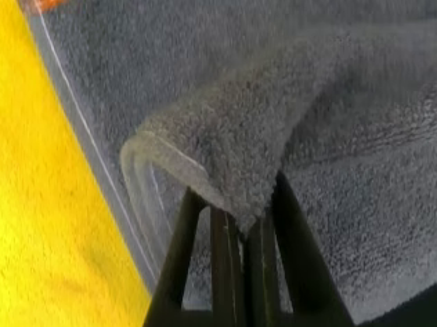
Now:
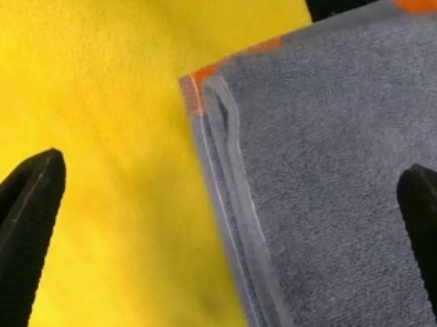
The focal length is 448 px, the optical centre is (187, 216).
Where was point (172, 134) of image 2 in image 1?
[17, 45]
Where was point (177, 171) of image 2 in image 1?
[31, 94]
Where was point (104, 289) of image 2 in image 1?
out of view
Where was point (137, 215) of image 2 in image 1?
out of view
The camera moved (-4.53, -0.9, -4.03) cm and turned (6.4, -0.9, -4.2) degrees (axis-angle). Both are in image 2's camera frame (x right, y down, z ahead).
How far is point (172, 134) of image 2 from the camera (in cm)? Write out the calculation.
Same point in image 1: (17, 45)
Lens distortion: small
Without the rotation = (17, 45) rotated by (-6.4, 0.9, 4.2) degrees = (42, 90)
Parallax in x = 42 - 172 = -130 px
Pixels from centre = 42 - 187 = -145 px
Depth = (focal length · move right - pixels from centre · move ahead) / parallax = (448 · (-4.53) - (-145) · (-4.03)) / (-130) = (-2029.44 - 584.35) / (-130) = -2613.79 / (-130) = 20.1 cm
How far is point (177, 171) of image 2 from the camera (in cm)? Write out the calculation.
Same point in image 1: (31, 94)
Lens distortion: small
Without the rotation = (31, 94) rotated by (-6.4, 0.9, 4.2) degrees = (50, 136)
Parallax in x = 50 - 177 = -127 px
Pixels from centre = 50 - 187 = -137 px
Depth = (focal length · move right - pixels from centre · move ahead) / parallax = (448 · (-4.53) - (-137) · (-4.03)) / (-127) = (-2029.44 - 552.11) / (-127) = -2581.55 / (-127) = 20.3 cm
